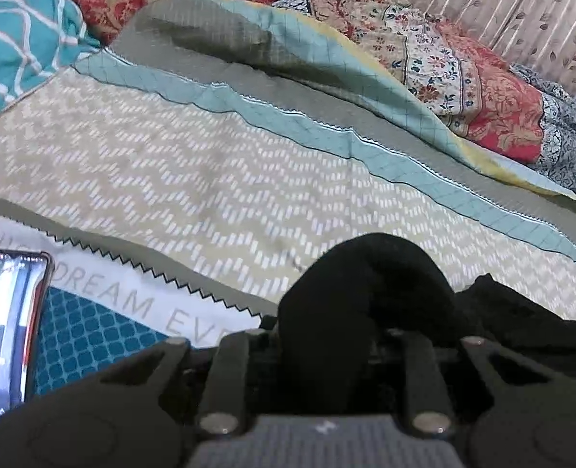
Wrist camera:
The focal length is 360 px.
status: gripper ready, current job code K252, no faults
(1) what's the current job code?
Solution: the current job code is K252.
(2) What's the depth of point (328, 198) in this frame? Give it in cm.
Solution: 38.1
(3) Is point (485, 37) in excess of 60 centimetres from the lens?
Solution: Yes.
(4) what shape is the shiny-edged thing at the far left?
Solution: rectangular with rounded corners
(5) Compute the depth of the bed at (171, 171) in camera coordinates. Give it in cm.
Solution: 34.4
(6) How far is point (160, 274) from me, looking through this camera? Give it in cm.
Solution: 24.8
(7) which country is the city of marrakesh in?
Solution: morocco
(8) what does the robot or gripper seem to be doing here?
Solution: handling a piece of black cloth
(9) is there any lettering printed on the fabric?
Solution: yes, there's lettering printed on a pale strip of the fabric.
